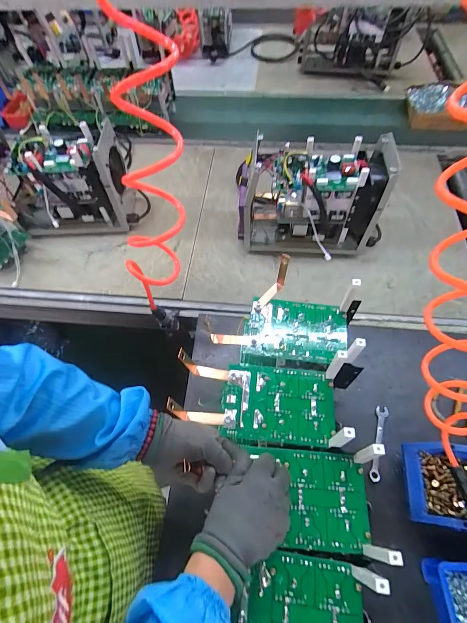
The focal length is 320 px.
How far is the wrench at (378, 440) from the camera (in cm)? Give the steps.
Edge pixels: (382, 407), (375, 483)
Physical size across the line of sight ≈ 13.8 cm
Apparent size = √((382 - 375)² + (483 - 407)²) = 76 px
Distance from the camera = focal length × physical size / apparent size = 320 × 13.8 / 76 = 58.1 cm
